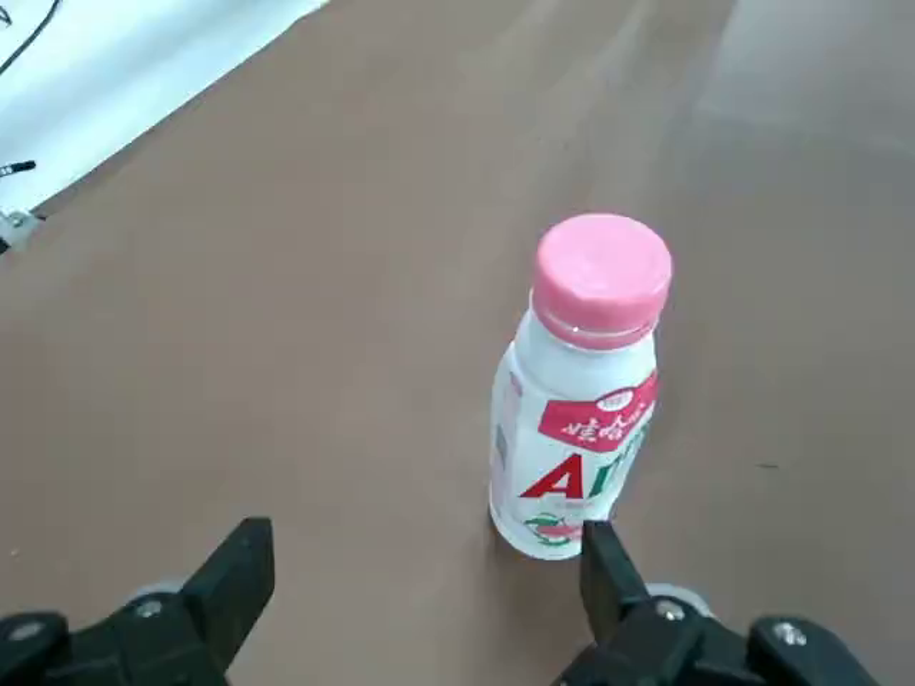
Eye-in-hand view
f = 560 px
sideways move to the bottle @ (571, 445) ... 4.8 cm to the right
gripper tip distance to the cap @ (601, 273) ... 8.8 cm
end effector to the bottle @ (571, 445) axial ... 4.8 cm
